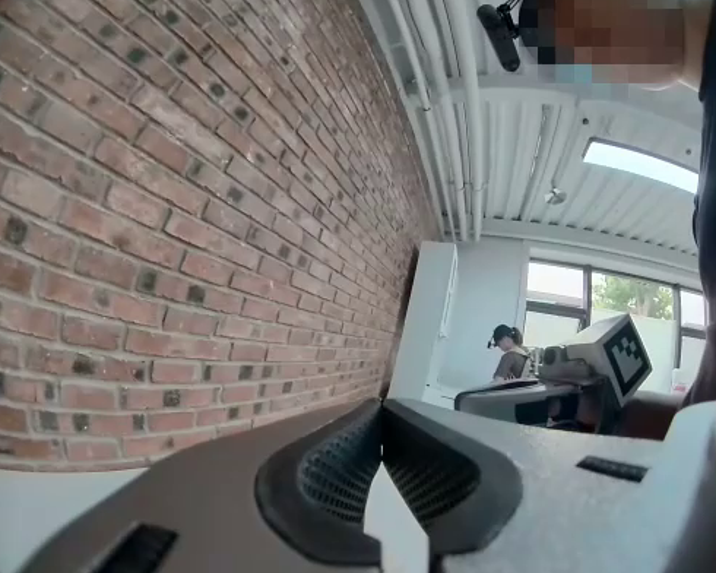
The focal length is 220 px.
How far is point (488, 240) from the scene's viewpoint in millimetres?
2650

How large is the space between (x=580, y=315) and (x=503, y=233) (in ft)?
5.341

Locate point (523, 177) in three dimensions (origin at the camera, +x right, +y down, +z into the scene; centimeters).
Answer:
(169.9, -115.6, 180.8)

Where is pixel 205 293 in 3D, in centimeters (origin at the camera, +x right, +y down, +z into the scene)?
(-34.1, 1.3, 44.6)

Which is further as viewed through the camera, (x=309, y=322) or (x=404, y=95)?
(x=404, y=95)

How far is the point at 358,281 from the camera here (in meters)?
1.029

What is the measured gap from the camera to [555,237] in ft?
7.236

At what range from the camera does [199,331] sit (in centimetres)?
44.0

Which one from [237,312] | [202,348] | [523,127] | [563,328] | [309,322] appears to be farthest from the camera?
[563,328]

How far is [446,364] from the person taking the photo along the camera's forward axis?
2433mm

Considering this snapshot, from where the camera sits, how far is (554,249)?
2.279m

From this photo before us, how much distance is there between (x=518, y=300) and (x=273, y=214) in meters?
2.823

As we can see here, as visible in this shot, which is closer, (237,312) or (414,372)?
(237,312)

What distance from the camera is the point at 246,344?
1.821 ft

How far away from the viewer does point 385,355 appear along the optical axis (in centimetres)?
147.5

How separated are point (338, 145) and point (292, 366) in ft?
2.650

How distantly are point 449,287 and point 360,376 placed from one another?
885 millimetres
